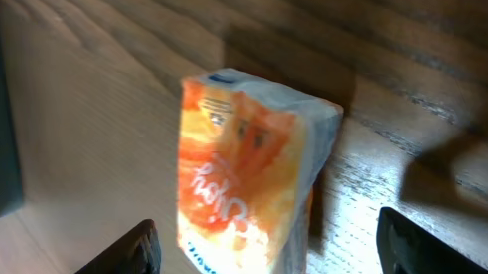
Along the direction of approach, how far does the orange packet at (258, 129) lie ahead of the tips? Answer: 0.009 meters
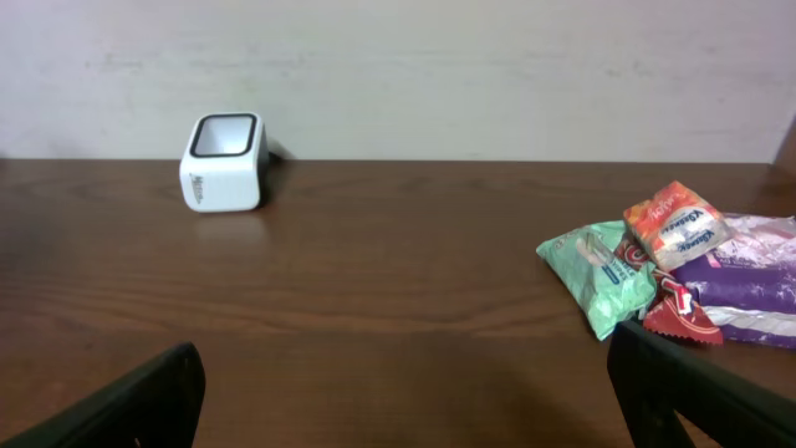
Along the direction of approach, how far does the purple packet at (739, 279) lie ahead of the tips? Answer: 0.178 meters
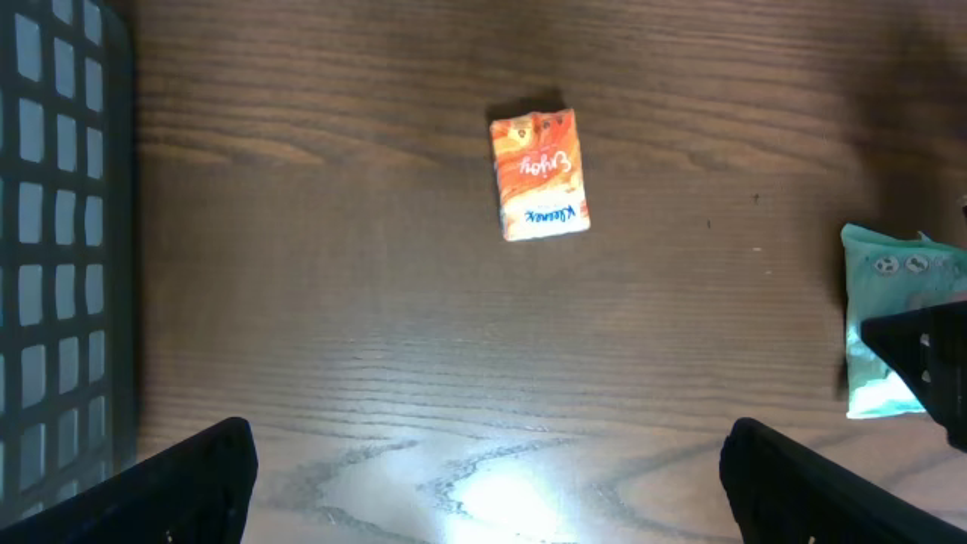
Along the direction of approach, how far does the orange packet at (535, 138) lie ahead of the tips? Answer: 0.229 meters
